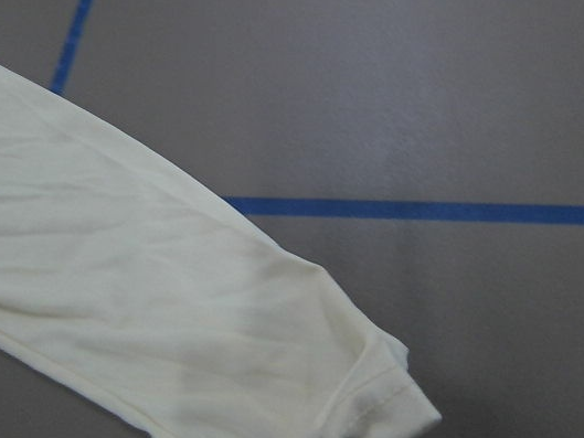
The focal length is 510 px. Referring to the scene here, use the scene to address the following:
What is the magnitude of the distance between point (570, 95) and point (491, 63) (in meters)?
0.045

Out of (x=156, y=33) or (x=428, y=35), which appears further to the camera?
(x=156, y=33)

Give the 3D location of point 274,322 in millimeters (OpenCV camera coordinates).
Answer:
(-8, 50, 245)

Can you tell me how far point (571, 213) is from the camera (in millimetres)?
251

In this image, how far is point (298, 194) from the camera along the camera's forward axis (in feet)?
0.891

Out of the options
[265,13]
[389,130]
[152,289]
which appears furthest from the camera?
[265,13]

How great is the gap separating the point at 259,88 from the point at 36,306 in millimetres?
170

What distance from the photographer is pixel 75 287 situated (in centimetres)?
26.3

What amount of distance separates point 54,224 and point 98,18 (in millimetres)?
150

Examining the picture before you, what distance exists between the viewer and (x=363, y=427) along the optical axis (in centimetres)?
18.0

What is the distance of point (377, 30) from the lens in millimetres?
310

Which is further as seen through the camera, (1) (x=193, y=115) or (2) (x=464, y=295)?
(1) (x=193, y=115)

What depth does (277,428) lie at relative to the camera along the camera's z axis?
0.741 feet

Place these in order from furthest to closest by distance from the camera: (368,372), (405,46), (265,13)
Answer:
(265,13) > (405,46) > (368,372)

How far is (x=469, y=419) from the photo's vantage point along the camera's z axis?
0.722ft

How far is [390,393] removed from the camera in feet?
0.600

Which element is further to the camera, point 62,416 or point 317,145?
point 317,145

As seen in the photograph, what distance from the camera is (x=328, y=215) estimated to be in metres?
0.265

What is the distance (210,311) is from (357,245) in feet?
0.261

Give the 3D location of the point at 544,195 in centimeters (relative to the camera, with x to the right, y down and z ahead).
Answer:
(12.7, -1.2, 25.6)

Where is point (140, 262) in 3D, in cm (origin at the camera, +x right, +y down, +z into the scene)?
(-7.9, 2.2, 26.5)

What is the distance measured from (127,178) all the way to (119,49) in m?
0.098

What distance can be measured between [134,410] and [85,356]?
1.46 inches
